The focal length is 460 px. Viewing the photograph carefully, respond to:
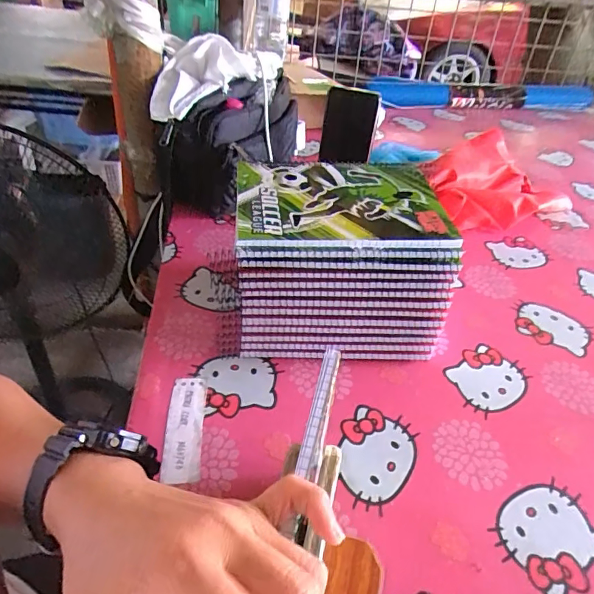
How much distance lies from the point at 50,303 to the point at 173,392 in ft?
5.408

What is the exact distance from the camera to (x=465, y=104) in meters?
1.130

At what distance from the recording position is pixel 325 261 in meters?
0.401

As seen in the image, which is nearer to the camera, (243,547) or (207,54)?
(243,547)

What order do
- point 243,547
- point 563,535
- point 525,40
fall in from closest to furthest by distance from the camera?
point 243,547 → point 563,535 → point 525,40

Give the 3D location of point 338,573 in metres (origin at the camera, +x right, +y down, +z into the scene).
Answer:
(0.029, 0.194, 0.326)

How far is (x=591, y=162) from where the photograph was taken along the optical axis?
928 mm

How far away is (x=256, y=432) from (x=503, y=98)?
42.24 inches

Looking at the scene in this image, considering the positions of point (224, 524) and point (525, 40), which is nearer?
point (224, 524)

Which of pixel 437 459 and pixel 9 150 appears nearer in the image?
pixel 437 459

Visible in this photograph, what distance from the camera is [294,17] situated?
4.656 ft

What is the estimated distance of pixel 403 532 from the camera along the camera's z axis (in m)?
0.360

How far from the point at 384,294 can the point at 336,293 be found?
4.7 centimetres

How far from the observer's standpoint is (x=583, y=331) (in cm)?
54.5

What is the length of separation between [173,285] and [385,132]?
26.07 inches

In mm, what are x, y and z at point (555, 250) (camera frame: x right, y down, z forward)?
(375, -68, 674)

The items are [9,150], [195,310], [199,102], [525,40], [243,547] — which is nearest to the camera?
[243,547]

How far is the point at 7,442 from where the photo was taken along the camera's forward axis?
278 mm

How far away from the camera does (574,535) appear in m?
0.365

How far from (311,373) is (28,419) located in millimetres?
254

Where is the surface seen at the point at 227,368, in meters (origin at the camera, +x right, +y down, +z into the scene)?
(-0.071, 0.072, 0.470)

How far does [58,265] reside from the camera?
71.76 inches

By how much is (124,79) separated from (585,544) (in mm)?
700
